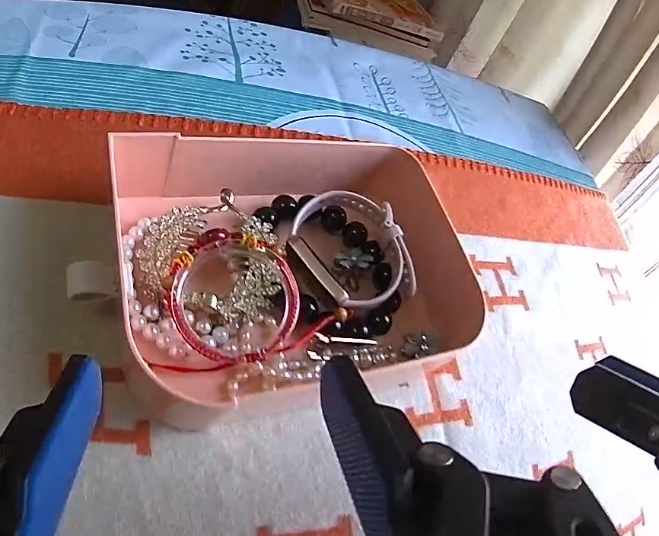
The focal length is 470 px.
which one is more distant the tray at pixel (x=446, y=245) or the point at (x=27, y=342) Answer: the tray at pixel (x=446, y=245)
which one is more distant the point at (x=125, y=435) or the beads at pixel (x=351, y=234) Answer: the beads at pixel (x=351, y=234)
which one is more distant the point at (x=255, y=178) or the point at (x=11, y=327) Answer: the point at (x=255, y=178)
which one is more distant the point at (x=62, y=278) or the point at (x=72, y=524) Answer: the point at (x=62, y=278)
